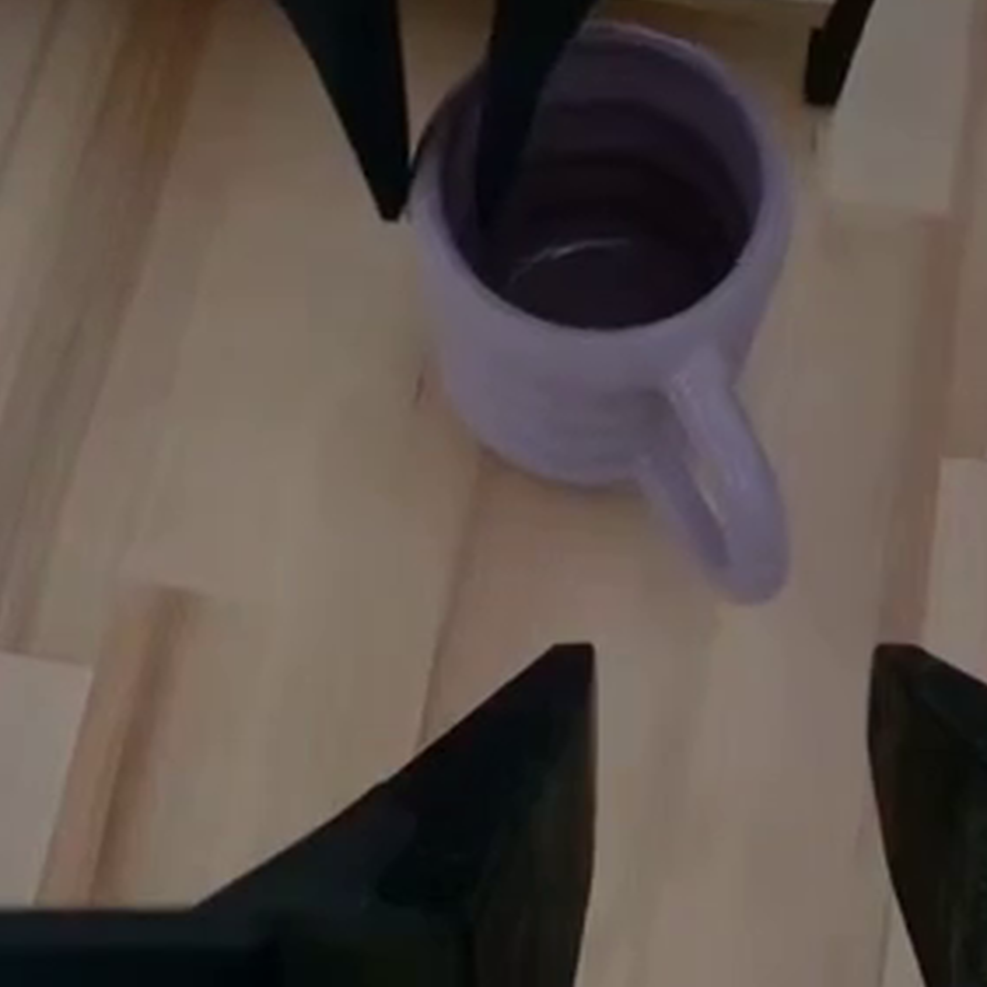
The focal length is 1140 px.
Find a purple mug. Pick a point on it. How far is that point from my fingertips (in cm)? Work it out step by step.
Where the fingertips would meet: pixel (753, 711), depth ≈ 11.0 cm
Purple mug: pixel (596, 295), depth ≈ 31.7 cm
Forward = object depth - fingertip depth = 31.7 - 11.0 = 20.7 cm
Right of the fingertips ≈ -2.5 cm
Down from the fingertips ≈ -8.0 cm
Distance = sqrt(forward^2 + right^2 + down^2) = sqrt(20.7^2 + (-2.5)^2 + (-8.0)^2) = 22.3 cm
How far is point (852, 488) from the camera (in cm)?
34.4
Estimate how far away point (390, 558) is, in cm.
33.0
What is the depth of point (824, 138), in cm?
36.9
